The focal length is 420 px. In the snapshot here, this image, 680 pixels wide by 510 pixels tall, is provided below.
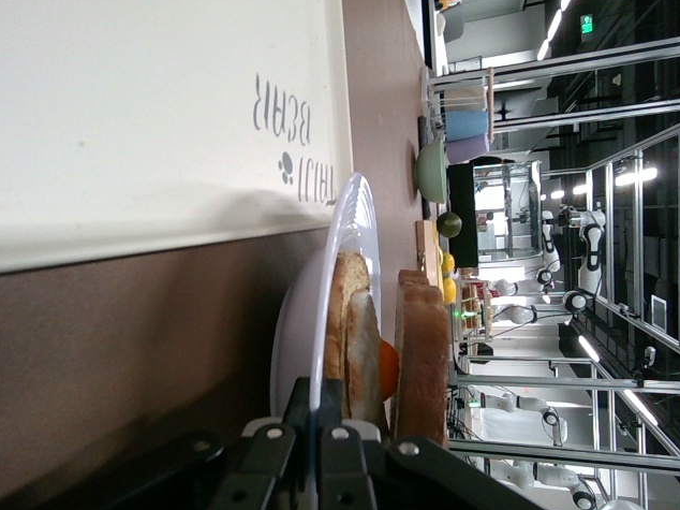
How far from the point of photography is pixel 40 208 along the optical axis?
10.4cm

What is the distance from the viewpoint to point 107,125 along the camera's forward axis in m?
0.126

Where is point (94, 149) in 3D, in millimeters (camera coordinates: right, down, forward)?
(-72, -31, 121)

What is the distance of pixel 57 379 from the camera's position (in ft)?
0.354

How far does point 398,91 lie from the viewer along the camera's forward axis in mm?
701

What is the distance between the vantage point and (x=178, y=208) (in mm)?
155

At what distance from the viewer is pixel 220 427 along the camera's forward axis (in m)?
0.172

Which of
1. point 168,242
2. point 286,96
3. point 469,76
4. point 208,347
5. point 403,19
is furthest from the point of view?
point 469,76

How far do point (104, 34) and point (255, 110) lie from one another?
9.5cm

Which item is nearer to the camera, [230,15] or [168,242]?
[168,242]

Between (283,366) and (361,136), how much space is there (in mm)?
321

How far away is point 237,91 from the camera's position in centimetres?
20.0

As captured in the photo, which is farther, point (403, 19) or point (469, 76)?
point (469, 76)

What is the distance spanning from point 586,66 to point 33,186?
53.72 inches

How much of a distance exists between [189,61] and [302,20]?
15.0cm

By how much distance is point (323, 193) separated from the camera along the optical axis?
12.25 inches

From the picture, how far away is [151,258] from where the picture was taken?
0.142 metres

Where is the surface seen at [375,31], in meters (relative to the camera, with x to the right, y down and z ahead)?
(0.047, -0.291, 0.541)

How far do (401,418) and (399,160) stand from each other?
56.1 centimetres

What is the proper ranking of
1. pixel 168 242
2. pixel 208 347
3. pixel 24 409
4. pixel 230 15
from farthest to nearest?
pixel 230 15 → pixel 208 347 → pixel 168 242 → pixel 24 409

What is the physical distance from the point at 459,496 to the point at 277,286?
0.157 metres

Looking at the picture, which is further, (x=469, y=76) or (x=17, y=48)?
(x=469, y=76)

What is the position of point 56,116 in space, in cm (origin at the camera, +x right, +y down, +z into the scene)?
(-7.5, -3.7, 11.0)
